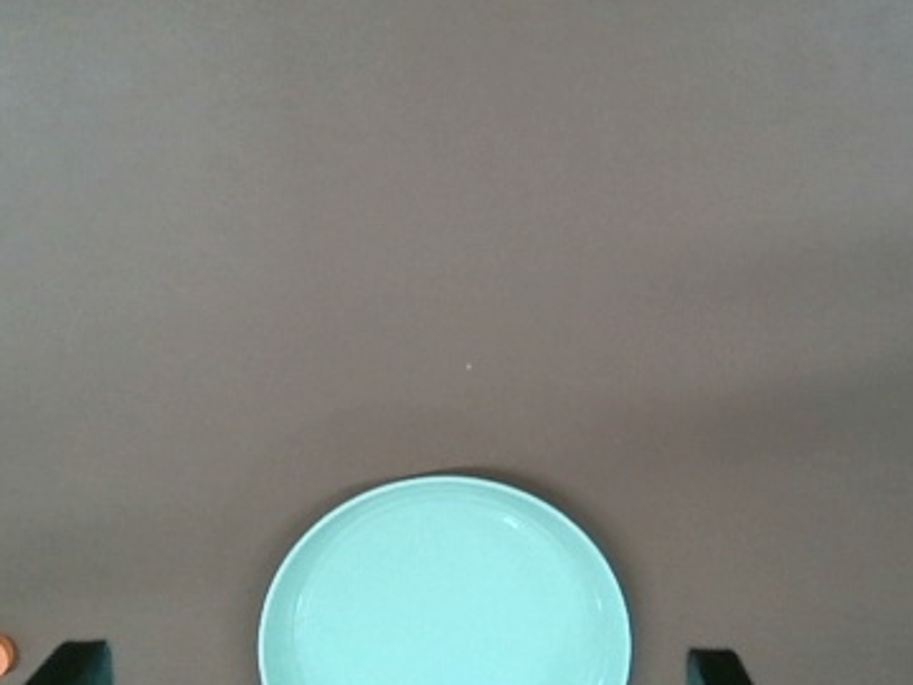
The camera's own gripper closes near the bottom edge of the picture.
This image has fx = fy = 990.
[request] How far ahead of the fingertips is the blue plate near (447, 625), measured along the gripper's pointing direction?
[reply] 14.3 in
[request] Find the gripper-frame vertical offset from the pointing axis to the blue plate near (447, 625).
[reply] down: 6.1 in
